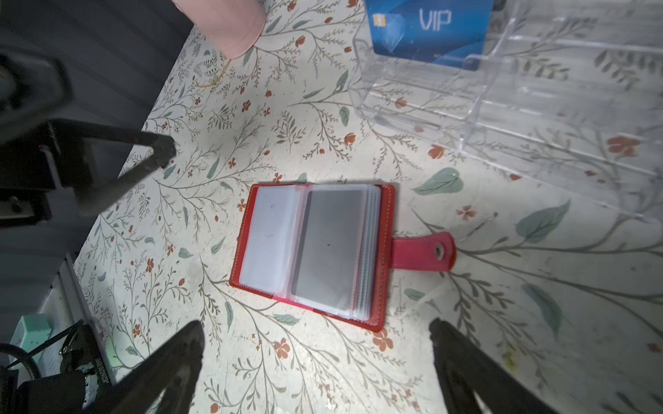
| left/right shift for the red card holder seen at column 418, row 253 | Right by 0.066 m. |
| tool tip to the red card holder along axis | 0.067 m. |
